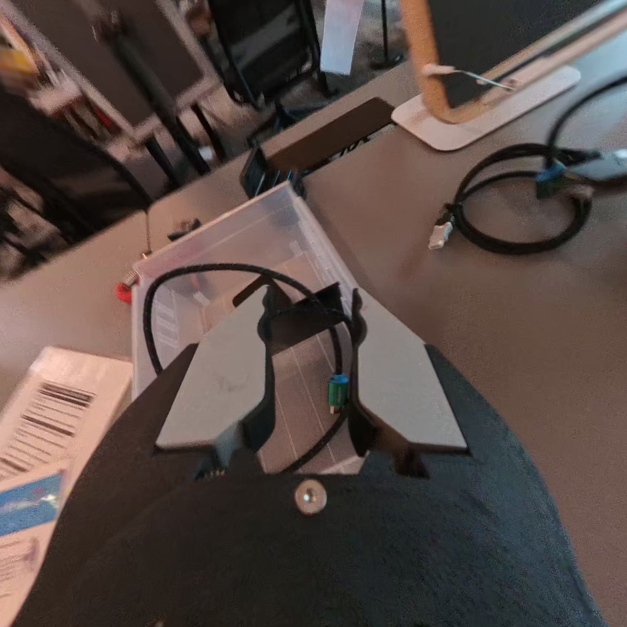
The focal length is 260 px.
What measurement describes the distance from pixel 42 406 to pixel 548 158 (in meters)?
0.74

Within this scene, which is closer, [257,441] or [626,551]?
[257,441]

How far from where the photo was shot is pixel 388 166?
41.5 cm

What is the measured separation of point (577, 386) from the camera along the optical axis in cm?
22.5

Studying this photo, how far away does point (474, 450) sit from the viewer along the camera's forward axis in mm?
61

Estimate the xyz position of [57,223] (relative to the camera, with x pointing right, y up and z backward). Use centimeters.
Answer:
(-196.6, 69.5, -202.4)

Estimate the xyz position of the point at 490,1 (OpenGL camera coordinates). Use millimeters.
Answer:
(171, 302, -255)

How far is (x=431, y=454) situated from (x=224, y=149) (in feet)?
8.69

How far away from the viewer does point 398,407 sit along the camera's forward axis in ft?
0.23

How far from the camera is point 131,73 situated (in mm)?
485

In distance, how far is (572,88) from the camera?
37.6 centimetres

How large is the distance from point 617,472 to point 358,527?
0.28 meters

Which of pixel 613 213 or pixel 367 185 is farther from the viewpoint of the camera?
pixel 367 185

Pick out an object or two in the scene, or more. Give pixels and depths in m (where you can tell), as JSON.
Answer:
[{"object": "coiled cable", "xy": [519, 210]}, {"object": "pale plug", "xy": [441, 230], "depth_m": 0.318}, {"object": "clear plastic bin", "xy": [244, 230]}, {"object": "green plug", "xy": [337, 393], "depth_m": 0.255}, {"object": "switch", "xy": [607, 166], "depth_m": 0.220}, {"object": "white barcoded box", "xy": [51, 407], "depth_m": 0.385}]

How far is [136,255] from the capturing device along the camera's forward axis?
0.50m

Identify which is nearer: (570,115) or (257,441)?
(257,441)

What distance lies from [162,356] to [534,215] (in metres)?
0.45

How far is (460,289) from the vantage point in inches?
11.51
